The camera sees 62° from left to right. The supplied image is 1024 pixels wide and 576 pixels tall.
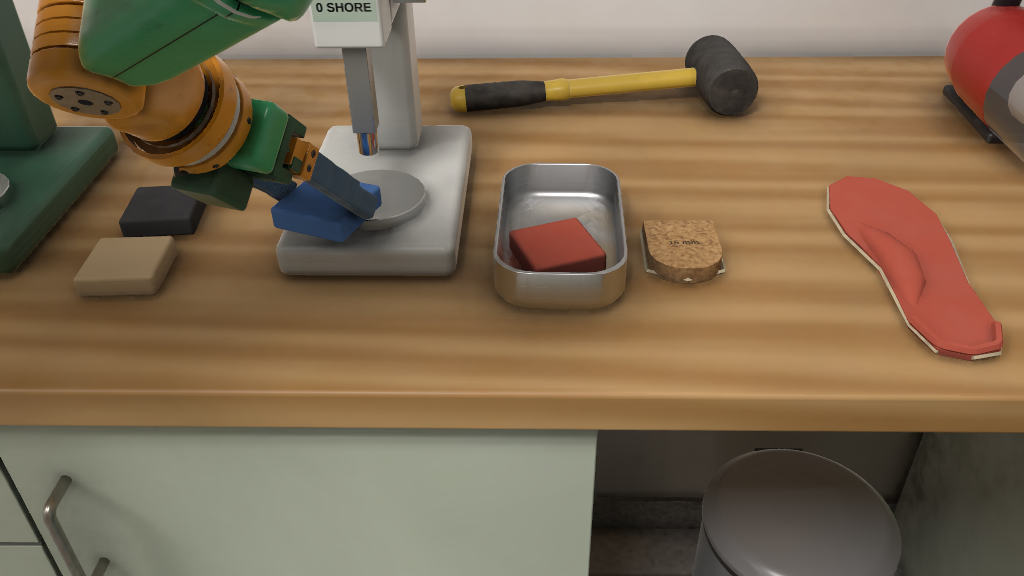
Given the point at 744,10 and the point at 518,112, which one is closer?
the point at 518,112

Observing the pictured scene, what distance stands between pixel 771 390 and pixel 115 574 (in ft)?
1.835

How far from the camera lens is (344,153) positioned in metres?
0.785

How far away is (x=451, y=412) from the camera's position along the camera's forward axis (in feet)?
1.899

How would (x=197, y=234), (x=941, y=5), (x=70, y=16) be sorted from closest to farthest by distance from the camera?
1. (x=70, y=16)
2. (x=197, y=234)
3. (x=941, y=5)

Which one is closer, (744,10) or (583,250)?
(583,250)

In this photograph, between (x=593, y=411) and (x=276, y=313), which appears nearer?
(x=593, y=411)

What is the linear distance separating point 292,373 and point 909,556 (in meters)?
1.249

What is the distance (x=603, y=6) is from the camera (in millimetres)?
1014

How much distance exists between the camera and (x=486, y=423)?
584mm

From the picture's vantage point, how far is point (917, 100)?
933mm

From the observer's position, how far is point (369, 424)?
0.587 meters

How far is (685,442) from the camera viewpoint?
1438 millimetres

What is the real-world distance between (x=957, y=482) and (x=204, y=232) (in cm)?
112.7

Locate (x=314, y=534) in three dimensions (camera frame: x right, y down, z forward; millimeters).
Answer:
(-158, 198, 690)

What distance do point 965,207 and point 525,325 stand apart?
0.417 meters

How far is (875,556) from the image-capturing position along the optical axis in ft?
3.471

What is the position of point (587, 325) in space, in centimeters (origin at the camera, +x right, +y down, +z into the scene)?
(5.5, 2.7, 62.5)

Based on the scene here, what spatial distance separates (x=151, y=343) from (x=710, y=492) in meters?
0.790

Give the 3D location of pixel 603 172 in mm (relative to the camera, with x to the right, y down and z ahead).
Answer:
(79, -100, 748)

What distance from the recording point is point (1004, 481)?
1153 mm

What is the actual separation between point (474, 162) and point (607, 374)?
12.74 inches

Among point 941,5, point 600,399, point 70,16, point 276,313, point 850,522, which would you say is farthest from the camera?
point 850,522
